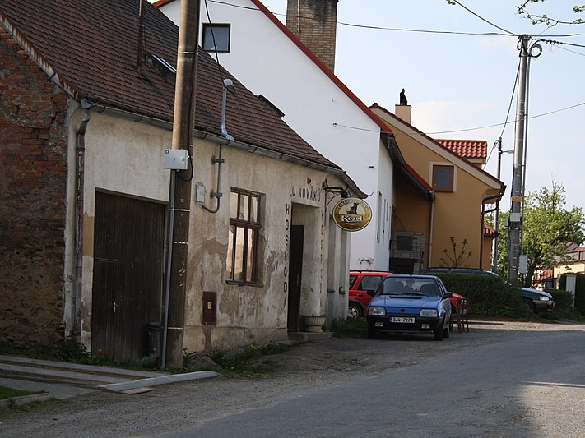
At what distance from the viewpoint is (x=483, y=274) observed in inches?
1291

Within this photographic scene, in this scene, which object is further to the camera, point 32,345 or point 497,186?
point 497,186

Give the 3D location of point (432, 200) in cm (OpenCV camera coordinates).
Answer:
(618, -84, 4400)

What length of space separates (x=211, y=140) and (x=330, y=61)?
18.0 meters

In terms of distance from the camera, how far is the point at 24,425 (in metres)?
9.48

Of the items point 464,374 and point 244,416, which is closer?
point 244,416

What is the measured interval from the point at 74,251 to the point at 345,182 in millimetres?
10631

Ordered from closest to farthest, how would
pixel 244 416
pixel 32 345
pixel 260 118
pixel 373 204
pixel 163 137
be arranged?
1. pixel 244 416
2. pixel 32 345
3. pixel 163 137
4. pixel 260 118
5. pixel 373 204

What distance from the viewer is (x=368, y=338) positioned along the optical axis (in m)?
23.2

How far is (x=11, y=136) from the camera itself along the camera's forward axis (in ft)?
47.7

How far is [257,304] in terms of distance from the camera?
1982cm

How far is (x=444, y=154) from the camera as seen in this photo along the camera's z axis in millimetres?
44541

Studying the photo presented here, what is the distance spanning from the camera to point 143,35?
769 inches

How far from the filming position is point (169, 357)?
47.5 feet

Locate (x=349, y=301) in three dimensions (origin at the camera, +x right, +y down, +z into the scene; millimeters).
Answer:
(1684, 2441, 29496)

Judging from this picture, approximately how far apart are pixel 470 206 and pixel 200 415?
117 ft

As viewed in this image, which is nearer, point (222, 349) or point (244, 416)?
point (244, 416)

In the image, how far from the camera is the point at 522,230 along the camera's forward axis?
3600 centimetres

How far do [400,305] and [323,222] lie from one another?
2.59 m

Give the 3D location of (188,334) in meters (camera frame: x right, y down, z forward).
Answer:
(-1.81, 1.99, 17.16)

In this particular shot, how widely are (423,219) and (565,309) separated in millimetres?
8992

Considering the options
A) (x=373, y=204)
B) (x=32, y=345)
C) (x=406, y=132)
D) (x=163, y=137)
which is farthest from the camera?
(x=406, y=132)

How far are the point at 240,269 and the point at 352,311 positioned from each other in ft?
34.4
